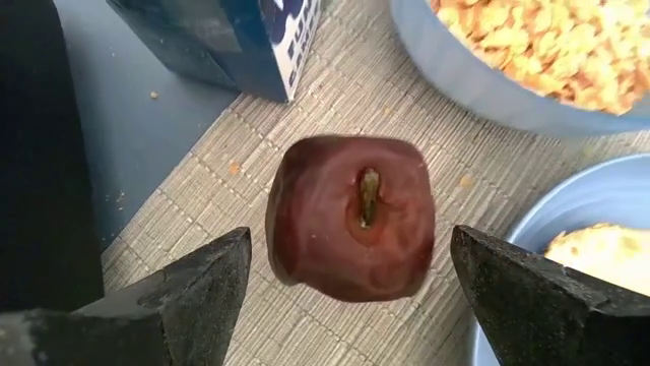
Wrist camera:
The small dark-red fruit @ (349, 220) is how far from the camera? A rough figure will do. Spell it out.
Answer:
one hundred thirteen millimetres
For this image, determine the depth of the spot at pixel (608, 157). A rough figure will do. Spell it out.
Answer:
one hundred eighty-three millimetres
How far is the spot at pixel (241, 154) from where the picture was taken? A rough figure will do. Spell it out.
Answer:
one hundred seventy-two millimetres
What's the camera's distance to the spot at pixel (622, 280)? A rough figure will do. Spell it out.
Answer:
one hundred fifty-three millimetres
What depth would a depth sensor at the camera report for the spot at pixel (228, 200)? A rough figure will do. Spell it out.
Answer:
one hundred seventy millimetres
